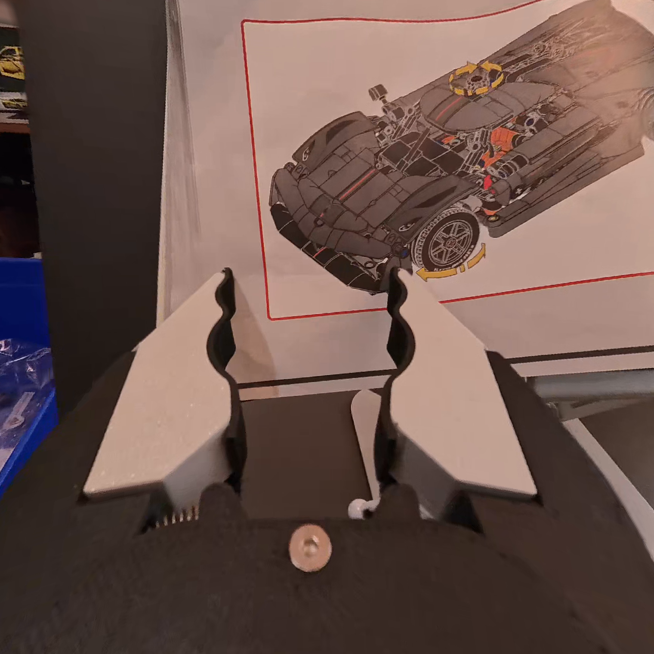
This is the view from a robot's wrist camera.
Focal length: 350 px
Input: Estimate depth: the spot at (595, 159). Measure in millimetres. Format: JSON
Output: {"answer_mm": 149}
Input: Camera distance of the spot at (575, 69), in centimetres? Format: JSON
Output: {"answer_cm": 15}
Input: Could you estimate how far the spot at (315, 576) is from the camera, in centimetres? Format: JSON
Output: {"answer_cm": 5}
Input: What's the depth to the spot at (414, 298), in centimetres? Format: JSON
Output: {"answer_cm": 11}
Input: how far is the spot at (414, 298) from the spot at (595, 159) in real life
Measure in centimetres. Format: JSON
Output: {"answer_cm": 11}
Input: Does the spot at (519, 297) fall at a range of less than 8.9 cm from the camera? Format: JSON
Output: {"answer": false}
